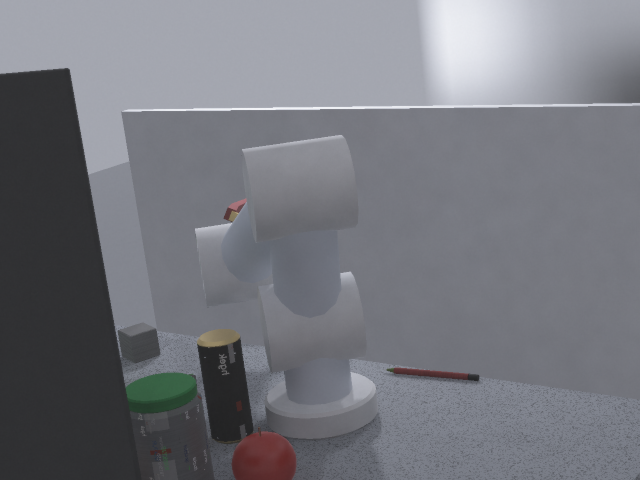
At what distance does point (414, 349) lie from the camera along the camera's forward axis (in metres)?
1.991

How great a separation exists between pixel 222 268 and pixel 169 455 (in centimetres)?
32.8

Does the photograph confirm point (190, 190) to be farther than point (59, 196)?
Yes

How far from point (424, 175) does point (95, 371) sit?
3.541 ft

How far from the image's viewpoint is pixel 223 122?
209.6 centimetres

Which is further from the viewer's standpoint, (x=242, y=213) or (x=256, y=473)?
(x=242, y=213)

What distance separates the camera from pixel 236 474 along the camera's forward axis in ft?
4.036

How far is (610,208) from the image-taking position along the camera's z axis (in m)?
1.704

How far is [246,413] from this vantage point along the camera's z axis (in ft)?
4.539

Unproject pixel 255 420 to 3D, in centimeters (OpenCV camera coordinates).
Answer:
(-8.3, 23.1, 144.4)

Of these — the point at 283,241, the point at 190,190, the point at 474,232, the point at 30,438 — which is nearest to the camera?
the point at 30,438

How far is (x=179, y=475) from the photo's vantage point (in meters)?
1.229

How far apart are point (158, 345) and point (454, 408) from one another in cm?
51.7

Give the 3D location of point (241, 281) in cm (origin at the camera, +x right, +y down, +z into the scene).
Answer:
(-10.4, 5.5, 149.1)

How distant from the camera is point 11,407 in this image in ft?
3.000

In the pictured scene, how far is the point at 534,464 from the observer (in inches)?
48.89

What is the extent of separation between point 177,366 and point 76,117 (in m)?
0.884

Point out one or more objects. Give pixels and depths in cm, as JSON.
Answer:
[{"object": "cube", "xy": [139, 342], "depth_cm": 169.4}, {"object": "can", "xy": [225, 385], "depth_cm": 136.1}]
